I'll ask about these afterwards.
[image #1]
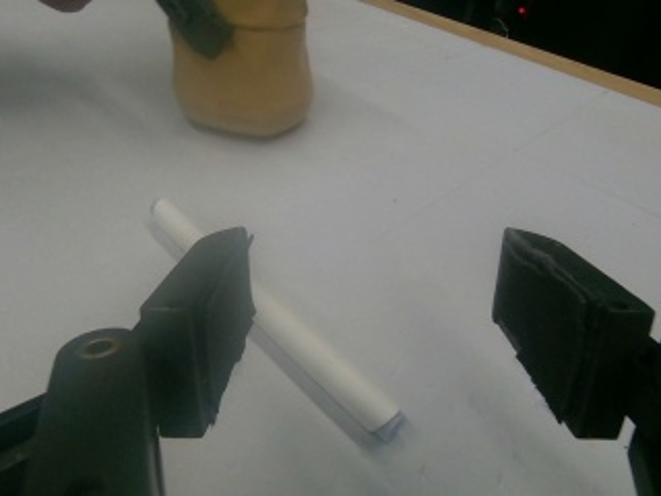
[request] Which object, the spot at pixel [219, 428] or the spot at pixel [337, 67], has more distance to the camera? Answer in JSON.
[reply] {"result": "spot at pixel [337, 67]"}
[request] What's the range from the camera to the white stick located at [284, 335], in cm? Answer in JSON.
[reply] {"result_cm": 15.9}
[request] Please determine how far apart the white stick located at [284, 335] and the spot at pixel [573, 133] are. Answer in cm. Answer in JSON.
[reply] {"result_cm": 25.7}
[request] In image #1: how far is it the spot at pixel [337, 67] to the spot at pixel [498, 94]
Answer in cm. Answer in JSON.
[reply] {"result_cm": 12.9}
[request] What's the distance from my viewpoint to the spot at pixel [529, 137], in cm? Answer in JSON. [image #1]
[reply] {"result_cm": 29.5}
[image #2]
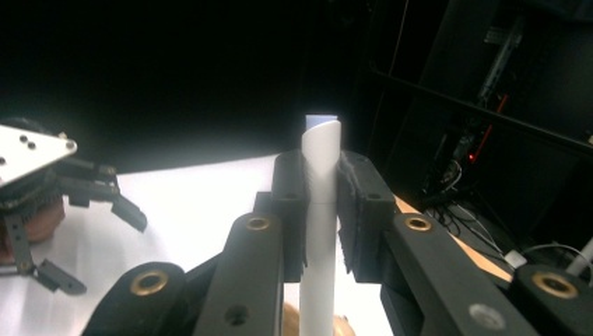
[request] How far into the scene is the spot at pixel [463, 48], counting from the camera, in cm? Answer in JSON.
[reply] {"result_cm": 139.4}
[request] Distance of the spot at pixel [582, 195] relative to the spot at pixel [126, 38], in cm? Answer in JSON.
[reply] {"result_cm": 178.1}
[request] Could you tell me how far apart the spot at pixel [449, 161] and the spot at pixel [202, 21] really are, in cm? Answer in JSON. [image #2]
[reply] {"result_cm": 157.5}
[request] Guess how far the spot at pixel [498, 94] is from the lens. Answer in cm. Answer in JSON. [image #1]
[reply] {"result_cm": 34.3}
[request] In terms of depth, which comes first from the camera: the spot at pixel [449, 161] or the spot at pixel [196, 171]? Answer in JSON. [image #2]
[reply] {"result": "spot at pixel [196, 171]"}
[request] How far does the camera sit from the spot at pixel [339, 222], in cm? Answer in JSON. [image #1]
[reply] {"result_cm": 22.1}
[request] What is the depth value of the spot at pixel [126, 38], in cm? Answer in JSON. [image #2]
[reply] {"result_cm": 74.7}
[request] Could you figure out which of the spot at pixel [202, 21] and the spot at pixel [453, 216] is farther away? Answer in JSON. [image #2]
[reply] {"result": "spot at pixel [453, 216]"}
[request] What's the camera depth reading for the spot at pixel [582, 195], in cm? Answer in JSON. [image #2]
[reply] {"result_cm": 128.8}
